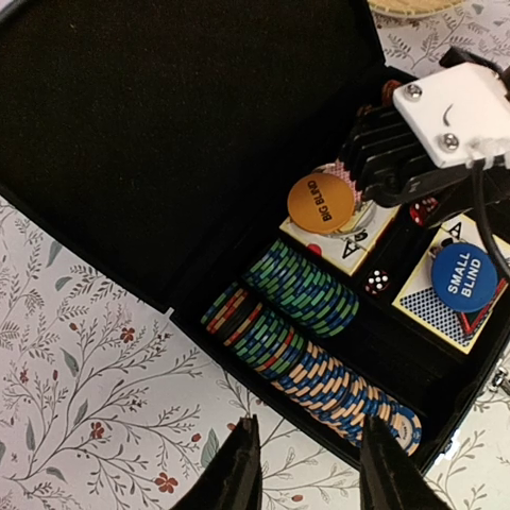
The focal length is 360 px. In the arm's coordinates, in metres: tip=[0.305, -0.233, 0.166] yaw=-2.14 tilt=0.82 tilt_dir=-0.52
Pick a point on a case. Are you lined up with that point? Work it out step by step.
Case: at (150, 128)
Going straight down, the gripper lands at: (324, 408)
Error right in the picture ~ -0.098 m
Error up in the picture ~ 0.152 m
Picture right, in the arm's axes = (cos(yaw), sin(yaw)) = (cos(-2.14), sin(-2.14)) = (-0.539, -0.842)
Picture up, in the arm's axes = (-sin(yaw), cos(yaw)) = (0.842, -0.539)
Move = error right * picture right + error up * picture up = -0.098 * (-0.539, -0.842) + 0.152 * (0.842, -0.539) = (0.181, 0.001) m
Goal = tip + move = (0.305, -0.233) + (0.181, 0.001) = (0.486, -0.232) m
Length of the move = sqrt(0.181**2 + 0.001**2) = 0.181 m
Lined up (within 0.02 m)? 0.181 >= 0.02, so no
